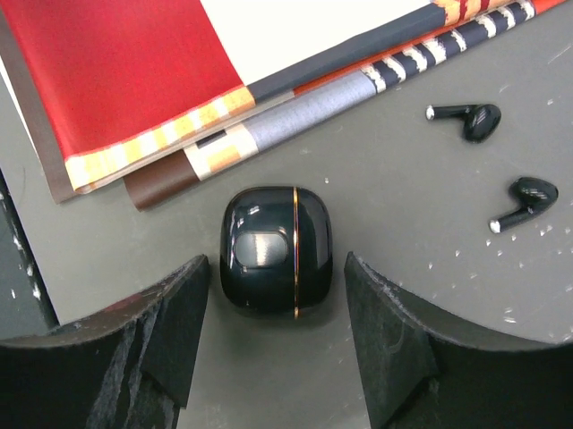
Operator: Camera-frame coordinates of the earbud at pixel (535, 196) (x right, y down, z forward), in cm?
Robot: [11.1, -0.9, 15.4]
